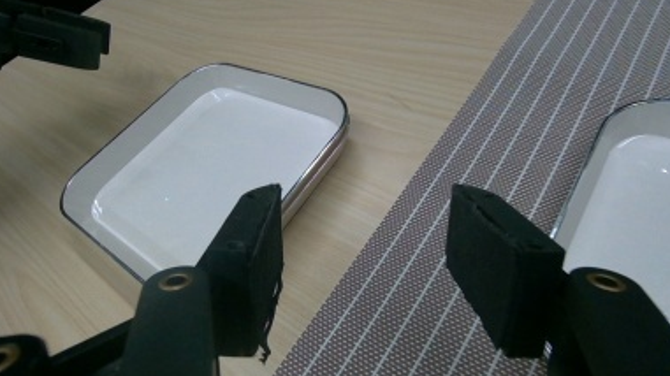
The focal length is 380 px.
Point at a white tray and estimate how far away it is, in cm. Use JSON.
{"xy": [243, 130], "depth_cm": 27.0}
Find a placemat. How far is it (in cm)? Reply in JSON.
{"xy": [602, 51], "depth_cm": 24.2}
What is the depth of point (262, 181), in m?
0.238
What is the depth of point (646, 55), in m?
0.232
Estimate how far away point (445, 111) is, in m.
0.242
